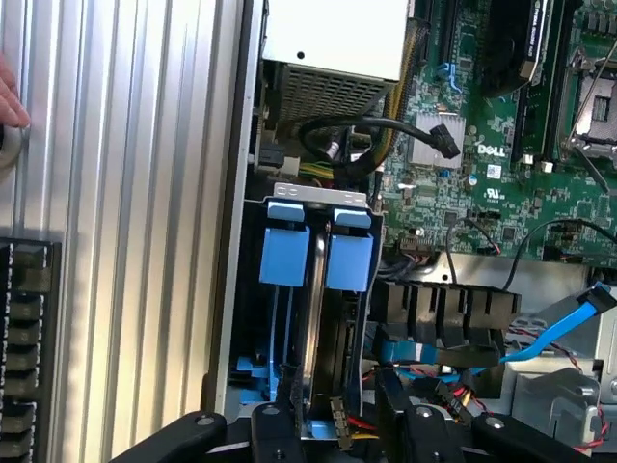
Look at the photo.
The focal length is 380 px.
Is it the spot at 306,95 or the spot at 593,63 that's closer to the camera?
the spot at 306,95
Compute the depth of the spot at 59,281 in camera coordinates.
31.2 cm
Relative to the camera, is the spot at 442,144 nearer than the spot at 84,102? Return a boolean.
true
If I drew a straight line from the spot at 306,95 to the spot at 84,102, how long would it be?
21.5 cm
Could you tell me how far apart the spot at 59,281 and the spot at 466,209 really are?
35.3 cm
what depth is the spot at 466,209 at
33.7 cm
